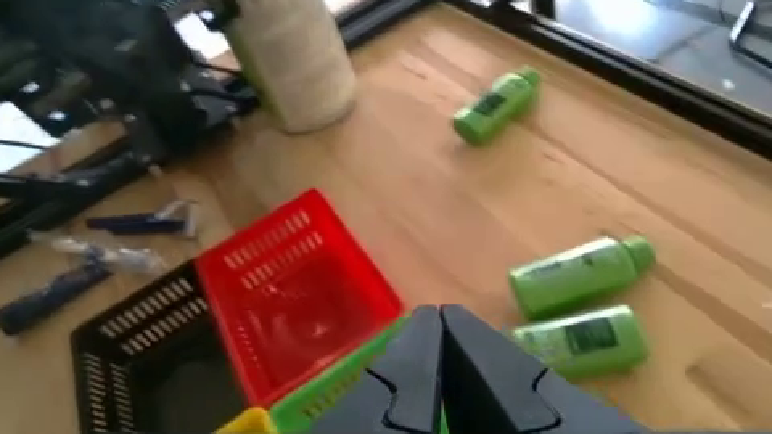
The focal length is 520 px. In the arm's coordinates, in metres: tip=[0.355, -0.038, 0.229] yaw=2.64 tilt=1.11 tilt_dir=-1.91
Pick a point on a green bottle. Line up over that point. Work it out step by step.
Green bottle: pixel (480, 119)
Going straight down, the gripper lands: below the picture
Gap right in the picture ≈ 0.001 m
Gap up in the picture ≈ 0.338 m
Picture right, in the arm's axes = (cos(yaw), sin(yaw)) = (cos(2.64), sin(2.64)) = (-0.877, 0.481)
Picture up, in the arm's axes = (-sin(yaw), cos(yaw)) = (-0.481, -0.877)
Move = gap right × picture right + gap up × picture up = 0.001 × (-0.877, 0.481) + 0.338 × (-0.481, -0.877) = (-0.163, -0.296) m
Goal = tip + move = (0.355, -0.038) + (-0.163, -0.296) = (0.192, -0.334) m
Length of the move = √((-0.163)² + (-0.296)²) = 0.338 m
Already lined up (within 0.02 m)? 0.338 ≥ 0.02, so no
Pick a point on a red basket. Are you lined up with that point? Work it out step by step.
Red basket: pixel (301, 298)
Going straight down, the gripper lands: below the picture
Gap right in the picture ≈ -0.165 m
Gap up in the picture ≈ 0.185 m
Picture right, in the arm's axes = (cos(yaw), sin(yaw)) = (cos(2.64), sin(2.64)) = (-0.877, 0.481)
Picture up, in the arm's axes = (-sin(yaw), cos(yaw)) = (-0.481, -0.877)
Move = gap right × picture right + gap up × picture up = -0.165 × (-0.877, 0.481) + 0.185 × (-0.481, -0.877) = (0.056, -0.242) m
Goal = tip + move = (0.355, -0.038) + (0.056, -0.242) = (0.411, -0.280) m
Length of the move = √(0.056² + (-0.242)²) = 0.248 m
Lined up (within 0.02 m)? 0.248 ≥ 0.02, so no
